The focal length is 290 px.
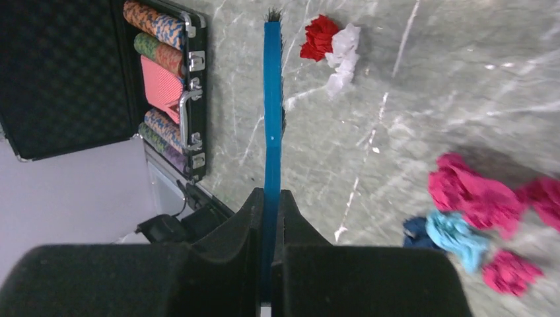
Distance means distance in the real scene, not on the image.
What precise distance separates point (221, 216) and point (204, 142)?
0.502 ft

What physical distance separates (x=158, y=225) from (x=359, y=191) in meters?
0.36

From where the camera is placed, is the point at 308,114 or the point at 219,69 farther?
the point at 219,69

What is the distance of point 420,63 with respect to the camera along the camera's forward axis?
244 mm

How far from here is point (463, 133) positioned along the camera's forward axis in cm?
24.1

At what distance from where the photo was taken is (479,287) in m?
0.28

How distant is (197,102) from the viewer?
1.480ft

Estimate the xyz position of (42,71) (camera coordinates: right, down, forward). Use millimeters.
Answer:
(-410, -144, 479)

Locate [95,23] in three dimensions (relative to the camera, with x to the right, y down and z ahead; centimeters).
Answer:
(-33.1, -23.3, 49.5)

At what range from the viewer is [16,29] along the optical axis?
0.43 metres

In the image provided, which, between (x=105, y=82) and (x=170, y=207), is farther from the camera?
(x=170, y=207)

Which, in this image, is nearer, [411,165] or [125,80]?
[411,165]

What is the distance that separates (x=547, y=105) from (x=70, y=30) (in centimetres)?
63.6

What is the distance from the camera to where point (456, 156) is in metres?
0.24

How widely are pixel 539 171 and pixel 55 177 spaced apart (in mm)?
780

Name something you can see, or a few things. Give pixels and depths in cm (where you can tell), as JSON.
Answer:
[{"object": "white paper scrap", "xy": [344, 44], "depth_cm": 25.7}, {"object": "blue brush", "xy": [271, 99]}]

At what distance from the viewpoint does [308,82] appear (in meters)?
0.33

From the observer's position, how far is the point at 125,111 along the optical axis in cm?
60.6
